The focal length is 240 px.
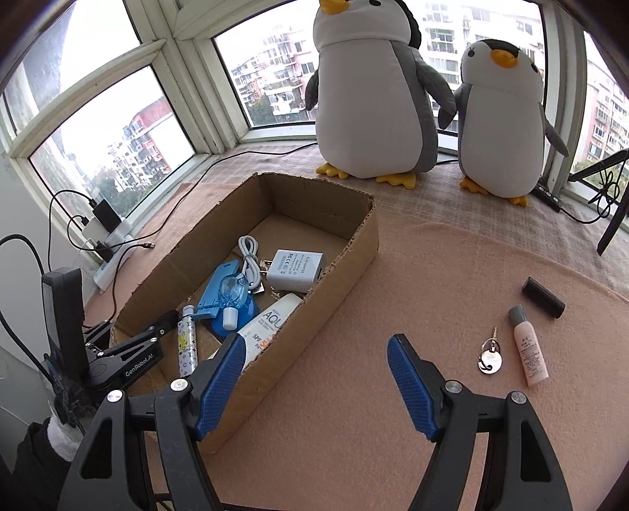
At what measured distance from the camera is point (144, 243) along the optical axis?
36.7 cm

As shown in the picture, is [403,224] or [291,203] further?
[291,203]

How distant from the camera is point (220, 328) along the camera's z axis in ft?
0.696

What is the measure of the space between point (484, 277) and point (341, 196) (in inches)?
6.35

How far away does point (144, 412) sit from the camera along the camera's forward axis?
5.7 cm

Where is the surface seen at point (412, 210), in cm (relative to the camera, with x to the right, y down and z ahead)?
(11.6, -7.5, 26.8)

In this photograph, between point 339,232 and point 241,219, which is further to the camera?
point 241,219

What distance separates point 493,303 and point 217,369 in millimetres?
222

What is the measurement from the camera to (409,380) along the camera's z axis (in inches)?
3.23

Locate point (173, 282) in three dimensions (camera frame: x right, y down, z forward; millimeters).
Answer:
(-163, 10, 244)

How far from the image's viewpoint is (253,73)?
1.291ft

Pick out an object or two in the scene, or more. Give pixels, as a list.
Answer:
- bay window [117, 130]

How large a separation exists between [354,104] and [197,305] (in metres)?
0.296

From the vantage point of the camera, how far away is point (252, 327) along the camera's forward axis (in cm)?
18.9

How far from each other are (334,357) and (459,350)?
4.13 inches

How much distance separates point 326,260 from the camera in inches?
9.66

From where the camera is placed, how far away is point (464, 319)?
17.9 centimetres

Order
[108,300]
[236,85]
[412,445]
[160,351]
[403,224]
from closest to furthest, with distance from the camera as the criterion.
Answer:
[412,445]
[160,351]
[403,224]
[108,300]
[236,85]
